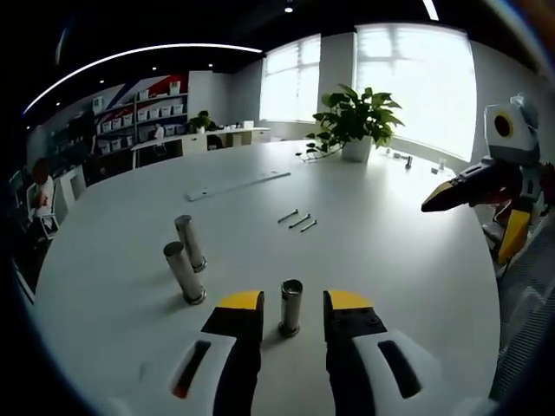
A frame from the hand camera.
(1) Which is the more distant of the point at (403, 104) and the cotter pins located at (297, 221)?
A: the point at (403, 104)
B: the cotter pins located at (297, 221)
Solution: A
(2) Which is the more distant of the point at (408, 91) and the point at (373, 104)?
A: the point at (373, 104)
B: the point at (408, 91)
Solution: B
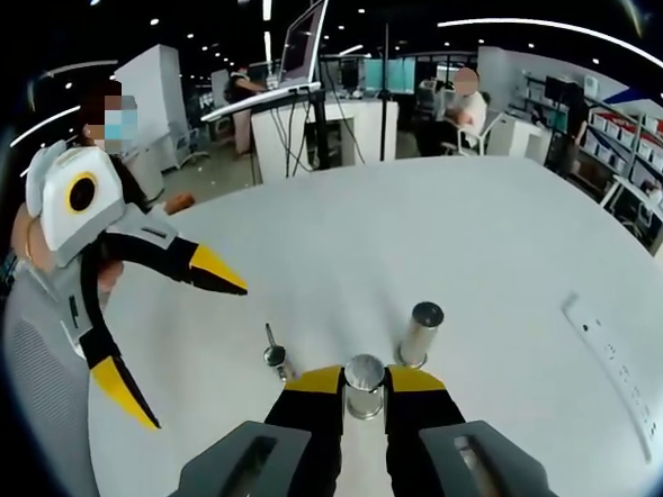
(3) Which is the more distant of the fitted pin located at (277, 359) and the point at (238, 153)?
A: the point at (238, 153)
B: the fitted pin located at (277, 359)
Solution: A
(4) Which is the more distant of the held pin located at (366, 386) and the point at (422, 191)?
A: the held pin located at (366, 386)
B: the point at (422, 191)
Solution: B
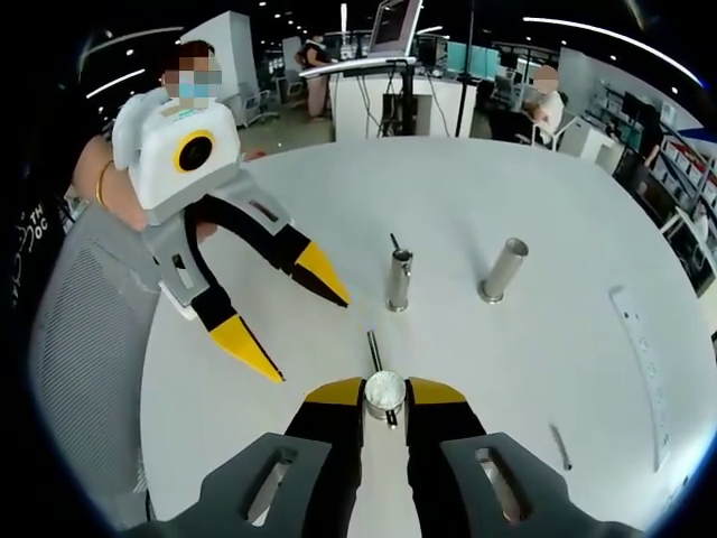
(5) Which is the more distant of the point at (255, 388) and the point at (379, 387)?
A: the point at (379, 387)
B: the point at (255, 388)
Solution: B
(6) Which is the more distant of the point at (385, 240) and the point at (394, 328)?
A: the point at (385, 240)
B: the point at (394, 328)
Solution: A
